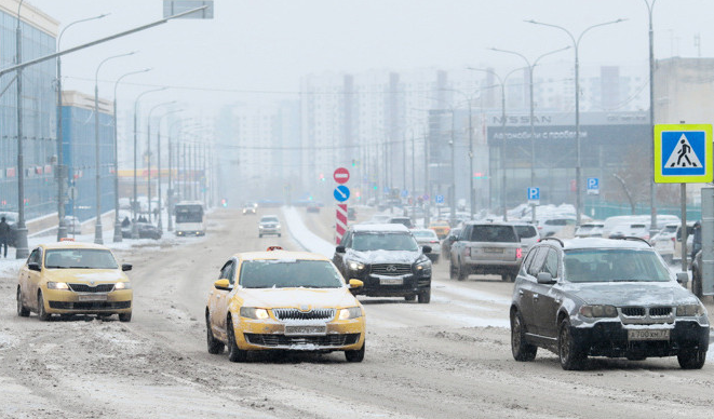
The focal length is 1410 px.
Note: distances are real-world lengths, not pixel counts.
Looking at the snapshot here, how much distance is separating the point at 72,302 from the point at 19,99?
2997 cm

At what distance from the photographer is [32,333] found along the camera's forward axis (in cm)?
2181

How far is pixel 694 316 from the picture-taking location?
597 inches

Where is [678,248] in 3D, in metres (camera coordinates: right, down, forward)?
(10.10, 1.24, 44.33)

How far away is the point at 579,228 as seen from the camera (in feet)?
210

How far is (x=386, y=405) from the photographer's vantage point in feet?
40.8

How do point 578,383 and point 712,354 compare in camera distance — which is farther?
point 712,354

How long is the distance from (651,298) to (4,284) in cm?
2750

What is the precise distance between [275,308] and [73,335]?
18.7 ft

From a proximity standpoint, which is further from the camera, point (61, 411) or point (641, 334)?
point (641, 334)

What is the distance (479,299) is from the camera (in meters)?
32.1

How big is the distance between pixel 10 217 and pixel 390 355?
59907 millimetres

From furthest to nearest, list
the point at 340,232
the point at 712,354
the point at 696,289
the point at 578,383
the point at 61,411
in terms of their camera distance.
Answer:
the point at 340,232
the point at 696,289
the point at 712,354
the point at 578,383
the point at 61,411

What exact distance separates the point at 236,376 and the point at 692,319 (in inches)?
194

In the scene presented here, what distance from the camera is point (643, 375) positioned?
15130 millimetres

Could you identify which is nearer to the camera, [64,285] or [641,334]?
[641,334]

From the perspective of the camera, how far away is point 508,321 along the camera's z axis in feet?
81.5

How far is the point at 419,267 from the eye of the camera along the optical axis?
30.5 metres

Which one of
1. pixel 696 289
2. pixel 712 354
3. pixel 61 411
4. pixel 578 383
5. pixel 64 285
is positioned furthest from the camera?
pixel 696 289

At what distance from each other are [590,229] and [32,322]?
140ft

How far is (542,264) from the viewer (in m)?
17.1

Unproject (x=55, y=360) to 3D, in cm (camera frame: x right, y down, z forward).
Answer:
(-363, 182, 1706)

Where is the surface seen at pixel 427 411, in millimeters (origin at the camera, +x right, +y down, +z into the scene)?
(594, 1713, 11963)
